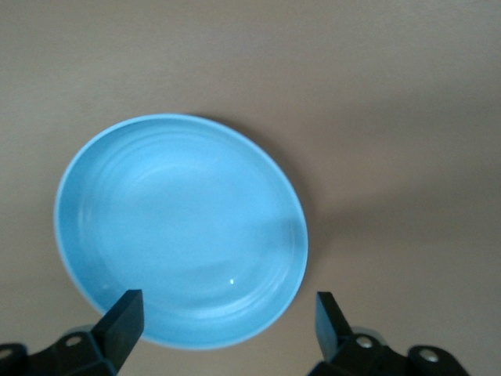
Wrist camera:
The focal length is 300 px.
Question for the scene: gripper goes 4 centimetres ahead in its facing direction — is the blue plate located at column 174, row 209 still beyond it? (yes/no)
Answer: yes
From the wrist camera, does the blue plate located at column 174, row 209 show up left or right of the gripper?
Answer: left
Say whether I should move up or down, in my camera's view, to point at the blue plate located at column 174, row 209.
Answer: up
